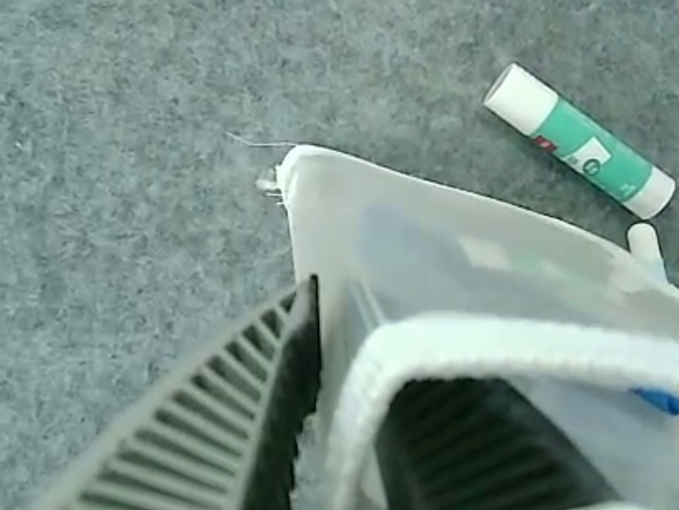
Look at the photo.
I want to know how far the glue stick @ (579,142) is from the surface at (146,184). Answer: 15.3 cm
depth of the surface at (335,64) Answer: 26.7 cm
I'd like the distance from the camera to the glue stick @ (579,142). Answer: 26.4 cm
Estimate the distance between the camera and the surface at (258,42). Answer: 26.7 cm
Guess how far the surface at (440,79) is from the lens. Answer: 27.1 cm
